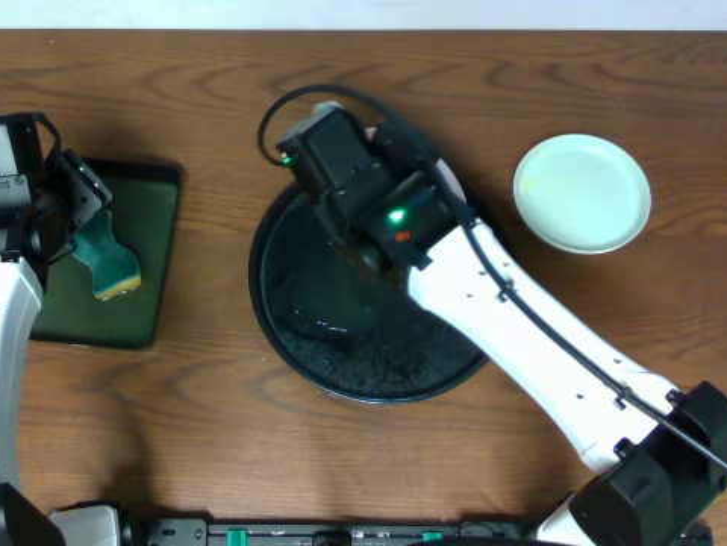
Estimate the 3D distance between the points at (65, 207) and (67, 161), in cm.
5.1
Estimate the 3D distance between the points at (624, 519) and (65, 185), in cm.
56.4
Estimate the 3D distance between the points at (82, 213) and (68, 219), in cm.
3.1
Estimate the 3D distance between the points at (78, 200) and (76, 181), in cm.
2.0
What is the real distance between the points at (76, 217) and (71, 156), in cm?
6.5
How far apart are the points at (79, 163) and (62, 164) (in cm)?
2.9
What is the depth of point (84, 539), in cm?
60.3
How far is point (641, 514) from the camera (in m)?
0.401
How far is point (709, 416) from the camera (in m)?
0.411
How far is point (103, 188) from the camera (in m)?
0.723
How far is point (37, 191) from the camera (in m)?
0.650
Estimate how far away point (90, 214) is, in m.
0.709
